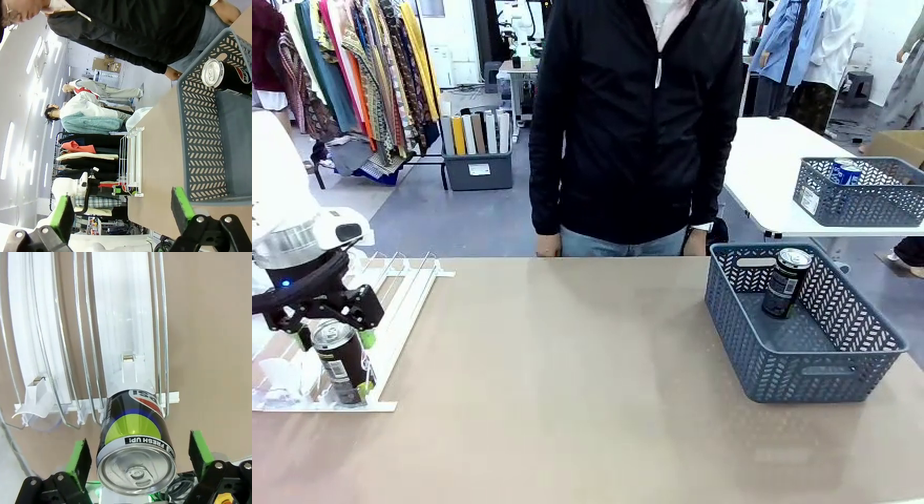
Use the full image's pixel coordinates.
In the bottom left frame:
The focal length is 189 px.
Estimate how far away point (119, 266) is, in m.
0.190
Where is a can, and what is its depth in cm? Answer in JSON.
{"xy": [136, 431], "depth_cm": 12.4}
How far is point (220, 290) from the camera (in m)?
0.208
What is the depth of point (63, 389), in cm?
24.5
